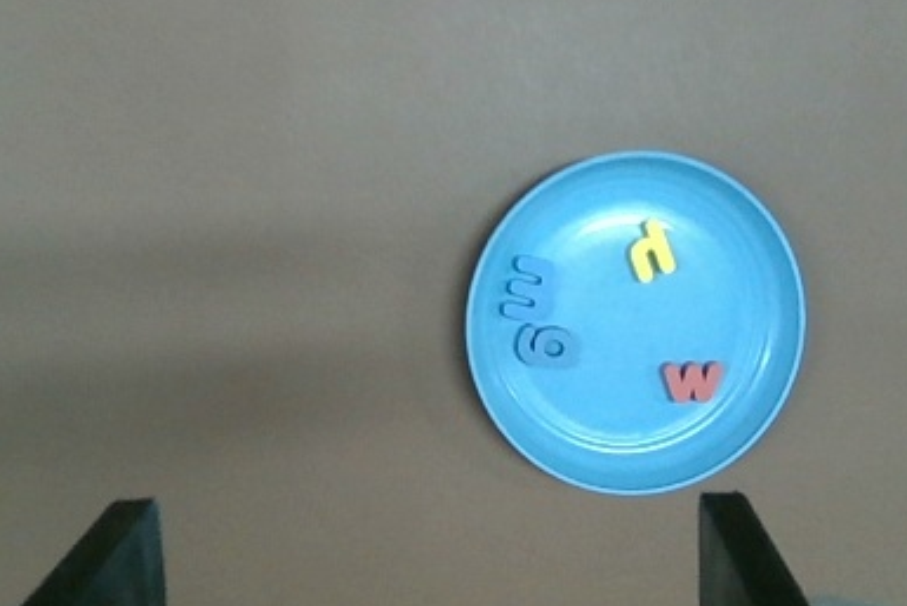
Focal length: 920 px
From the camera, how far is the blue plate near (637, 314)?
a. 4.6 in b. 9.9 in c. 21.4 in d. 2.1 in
c
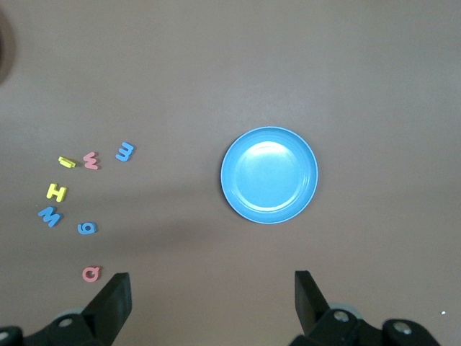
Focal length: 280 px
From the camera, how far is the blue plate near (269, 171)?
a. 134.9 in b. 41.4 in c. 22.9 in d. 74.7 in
c
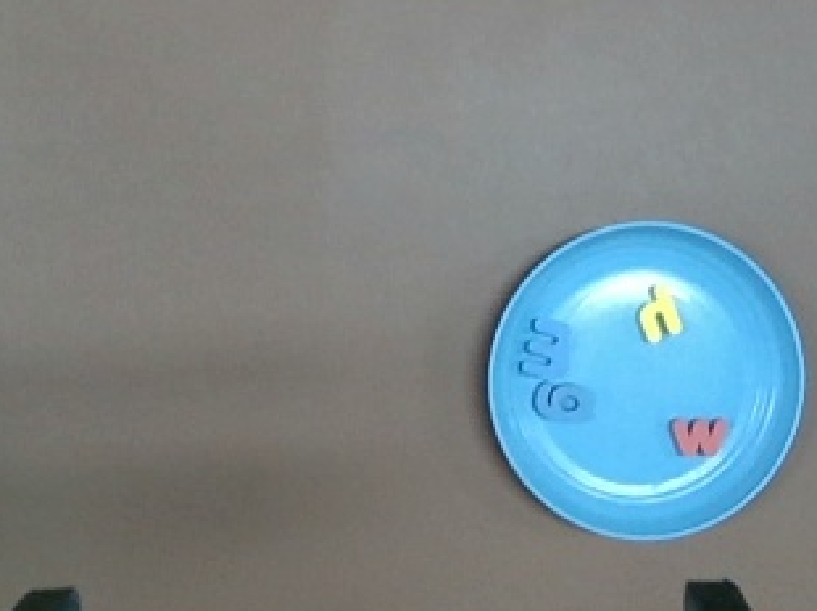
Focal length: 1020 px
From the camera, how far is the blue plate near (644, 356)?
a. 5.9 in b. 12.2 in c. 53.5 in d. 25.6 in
d
